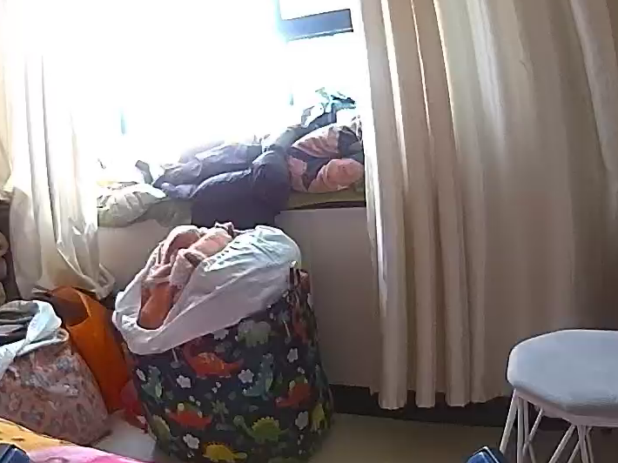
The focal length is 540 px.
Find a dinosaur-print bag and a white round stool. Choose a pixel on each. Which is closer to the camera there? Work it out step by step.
Dinosaur-print bag: pixel (240, 393), depth ≈ 128.2 cm
White round stool: pixel (588, 378), depth ≈ 66.9 cm
Compare the depths: 66.9 < 128.2
Closer: white round stool
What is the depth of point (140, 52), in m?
2.450
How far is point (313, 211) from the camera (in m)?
1.536
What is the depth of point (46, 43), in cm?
169.7
